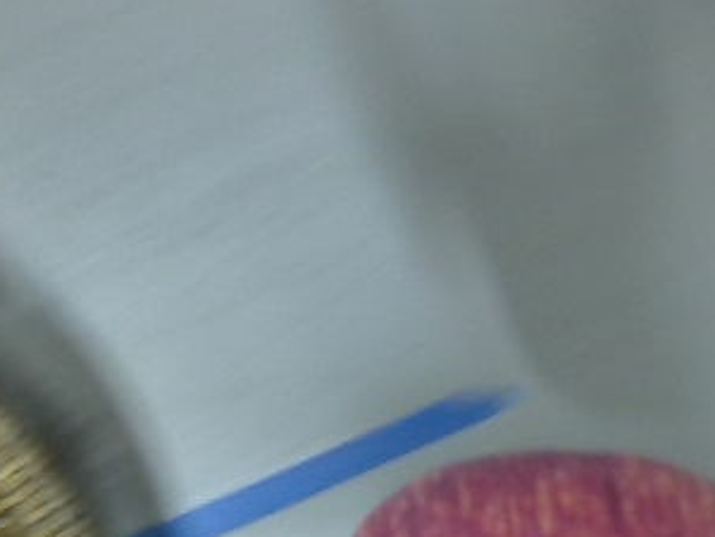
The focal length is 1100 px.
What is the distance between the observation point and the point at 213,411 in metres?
0.29

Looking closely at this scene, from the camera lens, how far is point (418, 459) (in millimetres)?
289

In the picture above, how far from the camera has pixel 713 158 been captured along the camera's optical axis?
27.5 cm

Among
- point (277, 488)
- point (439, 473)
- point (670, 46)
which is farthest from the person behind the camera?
point (277, 488)

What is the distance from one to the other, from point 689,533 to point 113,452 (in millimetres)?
203

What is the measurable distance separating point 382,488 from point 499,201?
0.267ft

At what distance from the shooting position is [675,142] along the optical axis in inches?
10.82

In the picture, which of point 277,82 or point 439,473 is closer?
point 439,473

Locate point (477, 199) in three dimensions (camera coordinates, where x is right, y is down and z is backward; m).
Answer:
(0.031, -0.018, -0.280)

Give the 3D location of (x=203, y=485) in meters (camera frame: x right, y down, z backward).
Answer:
(-0.040, 0.057, -0.294)

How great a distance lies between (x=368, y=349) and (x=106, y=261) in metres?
0.07

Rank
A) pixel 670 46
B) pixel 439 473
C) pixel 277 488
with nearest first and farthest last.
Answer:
pixel 439 473, pixel 670 46, pixel 277 488

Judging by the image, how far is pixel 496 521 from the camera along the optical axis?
0.405 feet

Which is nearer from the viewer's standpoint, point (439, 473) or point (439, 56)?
point (439, 473)

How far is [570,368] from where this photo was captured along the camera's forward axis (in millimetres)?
284

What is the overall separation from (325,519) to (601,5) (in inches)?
5.92

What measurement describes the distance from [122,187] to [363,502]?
4.05 inches

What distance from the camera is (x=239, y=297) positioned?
287mm

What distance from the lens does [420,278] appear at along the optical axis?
0.28 metres

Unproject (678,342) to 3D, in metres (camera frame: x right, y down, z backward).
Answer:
(0.083, 0.019, -0.281)

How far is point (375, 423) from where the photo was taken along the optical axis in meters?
0.29

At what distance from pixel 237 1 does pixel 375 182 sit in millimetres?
57
